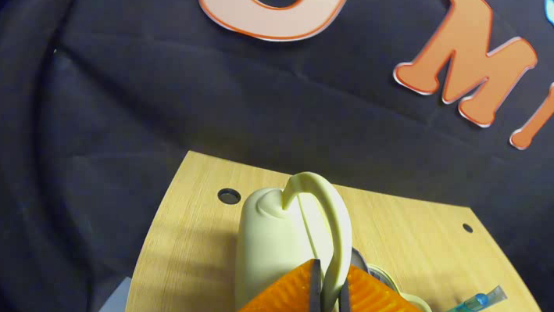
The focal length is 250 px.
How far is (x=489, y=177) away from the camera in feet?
2.19

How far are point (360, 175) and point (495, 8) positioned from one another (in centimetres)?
65.3

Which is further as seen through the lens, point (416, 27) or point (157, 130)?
point (157, 130)

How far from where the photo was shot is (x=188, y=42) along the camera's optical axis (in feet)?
1.48

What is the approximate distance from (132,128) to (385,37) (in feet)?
2.18

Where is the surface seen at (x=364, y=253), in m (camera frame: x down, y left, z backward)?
(0.279, -0.208, -0.550)

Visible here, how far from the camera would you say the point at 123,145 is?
1.950 feet

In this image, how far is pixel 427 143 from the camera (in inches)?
23.70

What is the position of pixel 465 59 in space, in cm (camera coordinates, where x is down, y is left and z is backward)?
(-26.2, -42.2, -41.7)

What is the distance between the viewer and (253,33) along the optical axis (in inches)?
17.38

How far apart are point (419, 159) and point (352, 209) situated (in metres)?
0.26

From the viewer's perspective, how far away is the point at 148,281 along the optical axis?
0.37 metres

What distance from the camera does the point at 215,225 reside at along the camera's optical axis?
0.54 m

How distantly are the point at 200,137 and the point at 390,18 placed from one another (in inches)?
21.37

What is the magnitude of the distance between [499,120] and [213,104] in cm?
78.7

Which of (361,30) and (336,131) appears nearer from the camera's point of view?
(361,30)

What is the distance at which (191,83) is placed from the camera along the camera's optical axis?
0.52m

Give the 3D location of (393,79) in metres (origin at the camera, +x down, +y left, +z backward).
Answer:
(-0.197, -0.252, -0.489)

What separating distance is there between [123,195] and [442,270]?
956mm

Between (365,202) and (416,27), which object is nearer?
(416,27)

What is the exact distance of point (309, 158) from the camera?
2.189 feet
